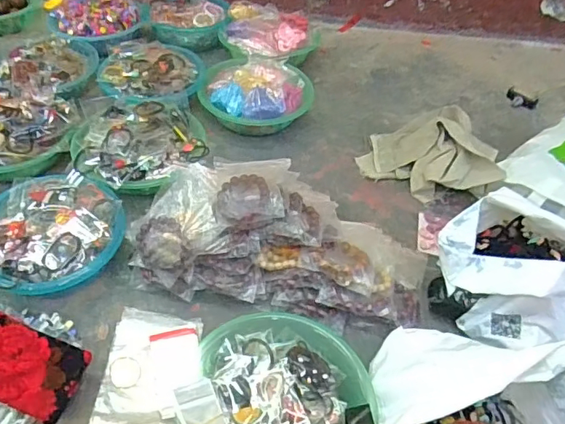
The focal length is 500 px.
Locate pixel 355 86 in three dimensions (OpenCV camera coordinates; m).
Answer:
(0.175, -0.303, 1.221)

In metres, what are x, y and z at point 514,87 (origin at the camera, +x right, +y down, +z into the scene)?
(0.573, -0.310, 1.286)

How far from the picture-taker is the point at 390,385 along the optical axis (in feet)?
2.070

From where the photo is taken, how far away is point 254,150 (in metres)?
1.027

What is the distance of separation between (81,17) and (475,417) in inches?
45.39

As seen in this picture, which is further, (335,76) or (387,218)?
(335,76)

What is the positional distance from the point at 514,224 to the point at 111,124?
28.13 inches

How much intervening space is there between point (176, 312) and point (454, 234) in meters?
0.428

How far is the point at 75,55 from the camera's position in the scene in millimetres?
1094

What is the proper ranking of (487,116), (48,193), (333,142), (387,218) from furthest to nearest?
1. (487,116)
2. (333,142)
3. (387,218)
4. (48,193)

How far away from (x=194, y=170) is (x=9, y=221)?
0.292 m

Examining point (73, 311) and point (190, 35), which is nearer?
point (73, 311)

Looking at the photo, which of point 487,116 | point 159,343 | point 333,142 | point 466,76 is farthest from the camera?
point 466,76

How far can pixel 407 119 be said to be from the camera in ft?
3.781

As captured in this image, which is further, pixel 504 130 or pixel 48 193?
pixel 504 130

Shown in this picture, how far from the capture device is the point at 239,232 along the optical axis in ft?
2.455

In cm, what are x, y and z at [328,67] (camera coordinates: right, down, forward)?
(11.4, -36.1, 126.0)

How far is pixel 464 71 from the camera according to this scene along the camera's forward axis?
1.329 m

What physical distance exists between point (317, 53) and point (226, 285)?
777 millimetres

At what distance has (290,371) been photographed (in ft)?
2.090

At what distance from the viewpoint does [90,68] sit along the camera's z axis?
1089 mm

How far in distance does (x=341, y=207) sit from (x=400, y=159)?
17.8 cm

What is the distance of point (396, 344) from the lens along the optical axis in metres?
0.694
